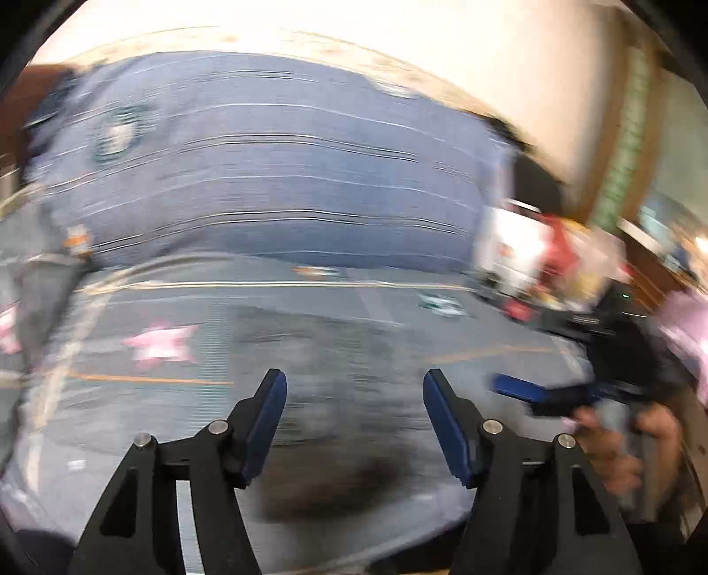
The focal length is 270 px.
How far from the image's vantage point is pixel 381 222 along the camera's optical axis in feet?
1.958

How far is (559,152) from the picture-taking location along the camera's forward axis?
3.120 ft

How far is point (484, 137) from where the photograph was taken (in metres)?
0.638

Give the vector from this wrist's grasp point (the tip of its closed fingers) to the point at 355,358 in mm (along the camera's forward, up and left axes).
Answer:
(207, -35, -4)

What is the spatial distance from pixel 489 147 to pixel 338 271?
61.3 centimetres

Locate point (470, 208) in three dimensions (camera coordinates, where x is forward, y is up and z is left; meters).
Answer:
(0.672, 0.261, -0.329)

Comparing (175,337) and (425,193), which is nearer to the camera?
(175,337)

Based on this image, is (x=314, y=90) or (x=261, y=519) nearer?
(x=261, y=519)

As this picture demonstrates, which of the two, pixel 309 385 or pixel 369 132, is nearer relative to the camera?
pixel 309 385

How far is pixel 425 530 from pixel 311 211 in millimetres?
556

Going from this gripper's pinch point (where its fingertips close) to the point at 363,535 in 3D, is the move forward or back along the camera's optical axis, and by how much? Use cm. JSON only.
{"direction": "forward", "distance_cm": 4.2}

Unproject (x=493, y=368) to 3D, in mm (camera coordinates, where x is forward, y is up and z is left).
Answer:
(387, -106, -228)

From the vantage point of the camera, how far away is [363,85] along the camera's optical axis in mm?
468

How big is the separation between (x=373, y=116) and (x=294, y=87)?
7.43 inches

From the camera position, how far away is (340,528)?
17.2cm

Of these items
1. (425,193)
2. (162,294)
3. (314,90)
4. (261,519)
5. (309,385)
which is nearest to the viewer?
(261,519)

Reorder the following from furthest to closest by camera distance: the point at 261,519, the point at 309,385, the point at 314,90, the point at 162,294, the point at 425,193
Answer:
the point at 425,193 > the point at 314,90 > the point at 162,294 > the point at 309,385 > the point at 261,519

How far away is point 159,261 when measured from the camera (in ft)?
1.352

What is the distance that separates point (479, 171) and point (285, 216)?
0.555 meters

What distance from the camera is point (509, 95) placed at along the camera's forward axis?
2.400ft

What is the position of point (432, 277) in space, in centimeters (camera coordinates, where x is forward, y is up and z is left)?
(62.5, 6.1, -19.0)

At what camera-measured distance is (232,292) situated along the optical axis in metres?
0.403

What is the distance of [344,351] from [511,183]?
742 mm

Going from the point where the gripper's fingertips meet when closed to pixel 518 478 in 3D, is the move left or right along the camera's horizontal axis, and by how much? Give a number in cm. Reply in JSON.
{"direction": "right", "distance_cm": 4.3}

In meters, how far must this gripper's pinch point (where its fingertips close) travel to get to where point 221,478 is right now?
0.086

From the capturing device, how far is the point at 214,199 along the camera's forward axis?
44.5cm

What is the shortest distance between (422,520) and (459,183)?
72.7 centimetres
